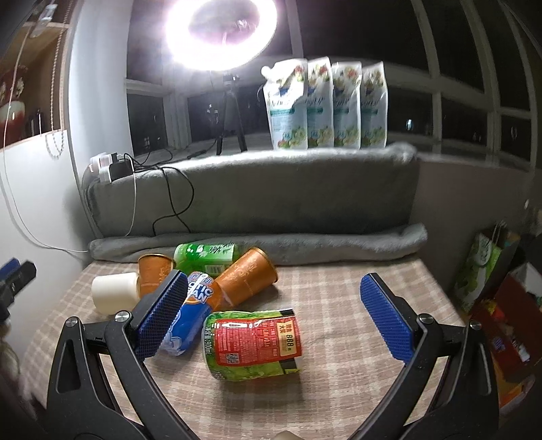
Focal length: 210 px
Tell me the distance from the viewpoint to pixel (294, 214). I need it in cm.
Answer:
40.3 centimetres
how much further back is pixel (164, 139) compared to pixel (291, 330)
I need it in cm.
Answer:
84.9 centimetres
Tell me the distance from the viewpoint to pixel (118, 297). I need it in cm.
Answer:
25.0 centimetres
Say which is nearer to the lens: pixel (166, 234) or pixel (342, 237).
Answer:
Pixel (342, 237)
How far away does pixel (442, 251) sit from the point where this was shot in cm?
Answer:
41.8 centimetres
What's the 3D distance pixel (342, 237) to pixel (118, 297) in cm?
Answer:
40.9 centimetres
